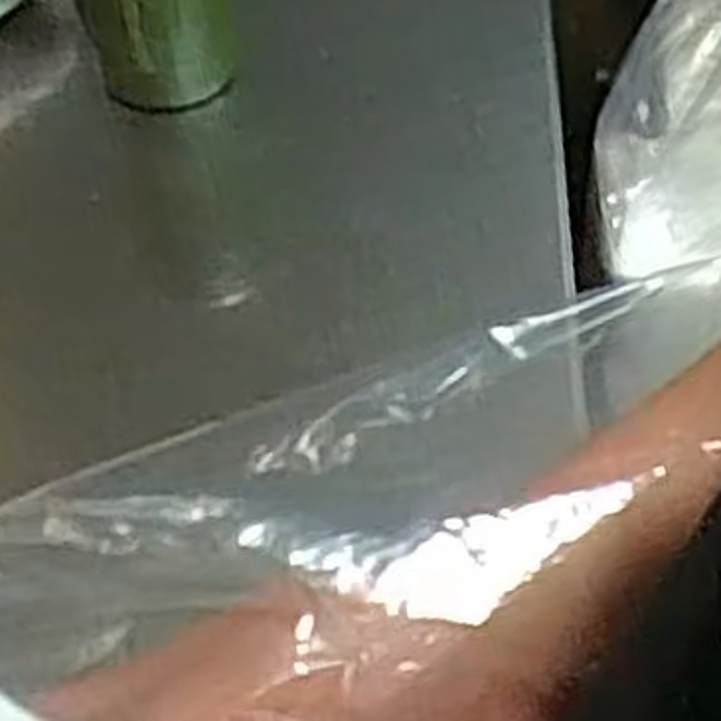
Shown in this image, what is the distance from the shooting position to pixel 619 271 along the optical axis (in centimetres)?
82.8

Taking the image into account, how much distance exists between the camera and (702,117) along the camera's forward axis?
2.702 feet

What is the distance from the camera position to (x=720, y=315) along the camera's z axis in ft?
2.704

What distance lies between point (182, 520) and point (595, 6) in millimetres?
735

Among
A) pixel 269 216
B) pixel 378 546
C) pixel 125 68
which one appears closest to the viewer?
pixel 378 546

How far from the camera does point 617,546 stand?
0.303 m

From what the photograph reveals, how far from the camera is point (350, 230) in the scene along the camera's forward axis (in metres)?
0.813

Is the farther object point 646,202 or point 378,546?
point 646,202

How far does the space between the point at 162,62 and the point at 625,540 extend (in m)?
0.470

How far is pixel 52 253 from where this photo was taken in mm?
768

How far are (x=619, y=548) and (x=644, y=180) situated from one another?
56.5cm

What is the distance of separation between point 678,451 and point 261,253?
50.5cm

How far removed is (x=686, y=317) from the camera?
81.9cm

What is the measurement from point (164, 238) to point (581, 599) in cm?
51.2

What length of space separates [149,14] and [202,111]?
2.28 inches

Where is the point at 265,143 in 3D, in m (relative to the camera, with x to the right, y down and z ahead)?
(-0.050, -0.115, 0.756)

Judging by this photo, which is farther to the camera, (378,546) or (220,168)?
(220,168)

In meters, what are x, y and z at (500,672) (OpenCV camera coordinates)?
(0.031, 0.069, 0.305)

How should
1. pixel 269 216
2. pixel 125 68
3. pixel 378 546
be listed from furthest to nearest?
pixel 269 216 > pixel 125 68 > pixel 378 546

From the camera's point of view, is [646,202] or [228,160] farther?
[646,202]

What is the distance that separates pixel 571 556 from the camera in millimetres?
298

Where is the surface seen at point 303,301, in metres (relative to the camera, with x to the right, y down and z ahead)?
(-0.033, -0.035, 0.833)

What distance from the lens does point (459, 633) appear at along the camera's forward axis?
29.5 cm
